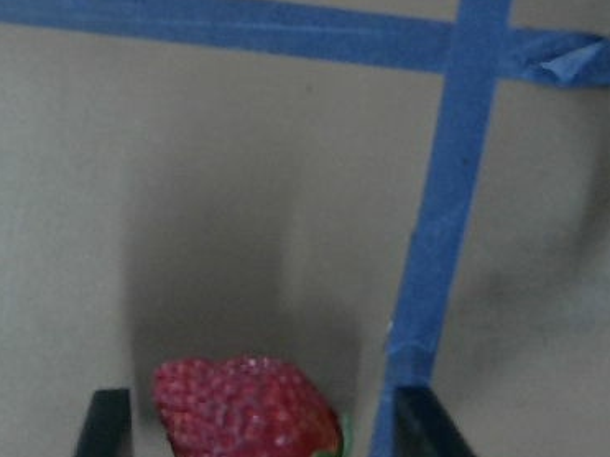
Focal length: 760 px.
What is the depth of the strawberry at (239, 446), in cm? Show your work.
Actual size ≈ 3.2 cm
Opposite edges: (171, 446), (344, 446)
Apparent size = 344 − 171 = 173 px
Distance = focal length × actual size / apparent size = 760 × 3.2 / 173 = 14.1 cm
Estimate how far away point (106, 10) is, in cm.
14.3
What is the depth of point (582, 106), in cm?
14.8
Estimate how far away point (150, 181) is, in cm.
15.0
